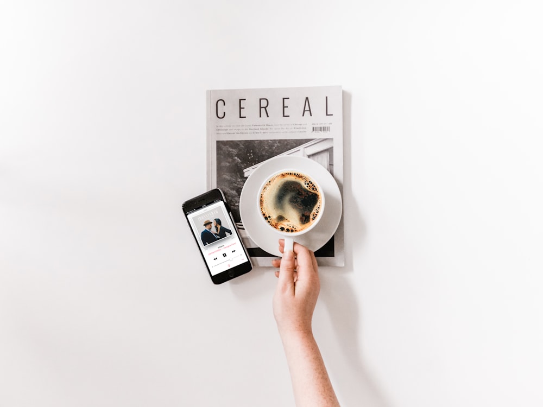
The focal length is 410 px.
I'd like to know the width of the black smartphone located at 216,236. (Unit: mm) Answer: 60 mm
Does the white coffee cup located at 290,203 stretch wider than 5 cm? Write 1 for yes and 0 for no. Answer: 1
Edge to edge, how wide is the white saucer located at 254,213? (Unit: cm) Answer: 14.1 cm
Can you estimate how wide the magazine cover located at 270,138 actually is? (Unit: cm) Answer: 19.9 cm
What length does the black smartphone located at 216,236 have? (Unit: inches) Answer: 5.0 in
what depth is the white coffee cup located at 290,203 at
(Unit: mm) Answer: 561 mm
